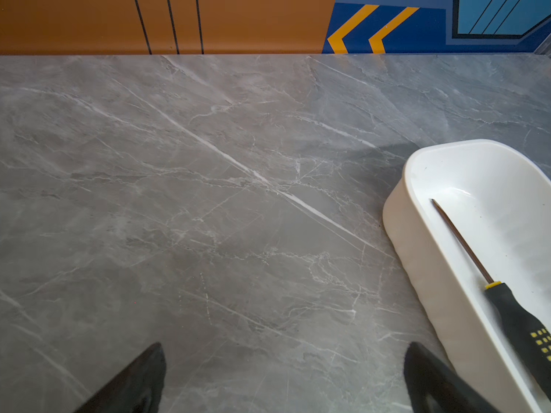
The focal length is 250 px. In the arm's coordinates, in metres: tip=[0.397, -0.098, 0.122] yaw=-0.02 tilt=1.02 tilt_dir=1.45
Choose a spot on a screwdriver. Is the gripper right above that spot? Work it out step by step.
Screwdriver: at (544, 357)
Where the gripper would land: (262, 368)
Offset right in the picture: about 0.225 m
Offset up in the picture: about 0.005 m
Picture right, in the arm's axes = (cos(yaw), sin(yaw)) = (cos(-0.02), sin(-0.02)) = (1.000, -0.020)
Picture up, in the arm's axes = (-sin(yaw), cos(yaw)) = (0.020, 1.000)
Move = offset right * picture right + offset up * picture up = 0.225 * (1.000, -0.020) + 0.005 * (0.020, 1.000) = (0.225, 0.000) m
Goal = tip + move = (0.397, -0.098) + (0.225, 0.000) = (0.622, -0.098) m
Length of the move = sqrt(0.225^2 + 0.000^2) = 0.225 m
Lined up (within 0.02 m)? 0.225 >= 0.02, so no
